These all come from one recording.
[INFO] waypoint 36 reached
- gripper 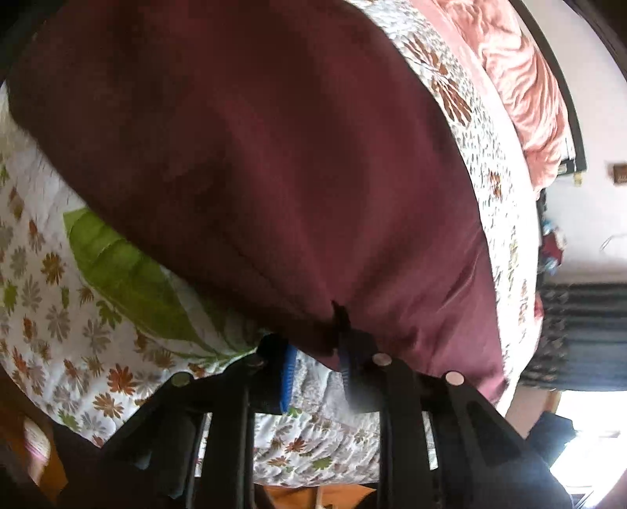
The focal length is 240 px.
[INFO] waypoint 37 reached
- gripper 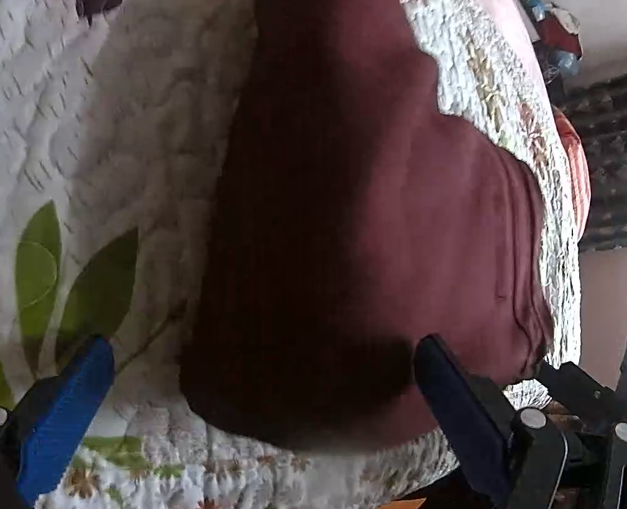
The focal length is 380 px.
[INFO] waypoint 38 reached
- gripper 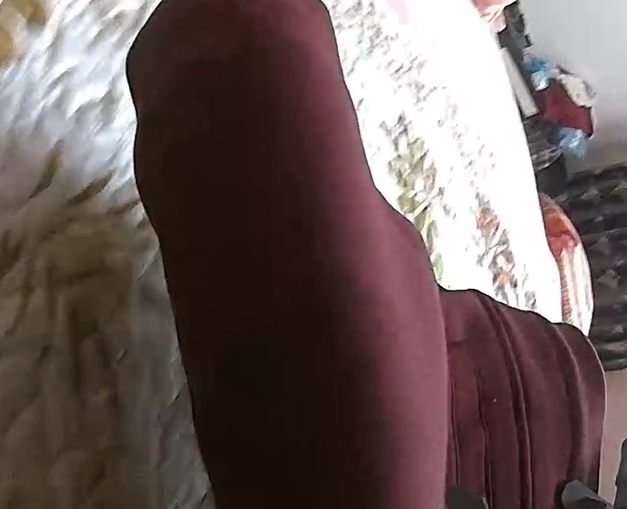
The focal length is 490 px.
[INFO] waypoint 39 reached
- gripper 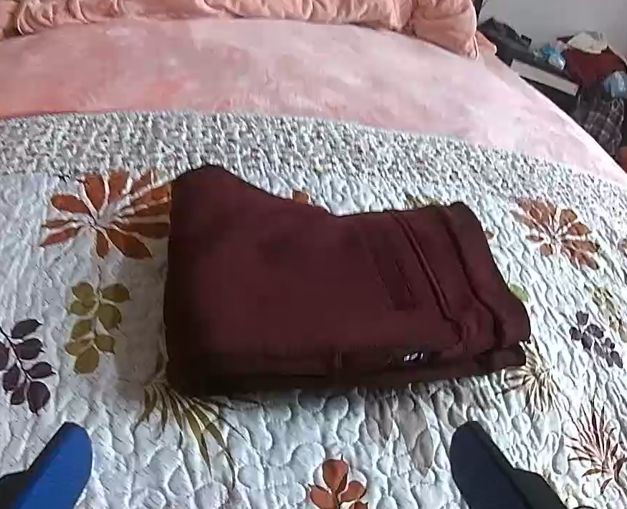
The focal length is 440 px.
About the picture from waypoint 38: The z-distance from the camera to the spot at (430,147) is 20.3 in.
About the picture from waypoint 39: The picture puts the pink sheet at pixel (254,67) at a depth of 32.3 in.
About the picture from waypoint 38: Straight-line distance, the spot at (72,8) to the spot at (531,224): 35.3 in.
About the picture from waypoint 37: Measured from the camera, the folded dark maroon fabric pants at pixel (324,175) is 4.2 in away.
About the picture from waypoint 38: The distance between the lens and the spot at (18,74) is 6.3 in.
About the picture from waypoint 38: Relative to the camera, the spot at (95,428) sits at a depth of 5.9 in.
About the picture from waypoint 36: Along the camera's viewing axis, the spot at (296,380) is 4.3 in out.
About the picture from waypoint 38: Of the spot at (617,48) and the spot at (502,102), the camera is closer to the spot at (502,102).
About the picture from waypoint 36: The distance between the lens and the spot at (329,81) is 3.8 in.
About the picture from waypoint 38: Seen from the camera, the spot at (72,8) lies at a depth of 7.3 in.
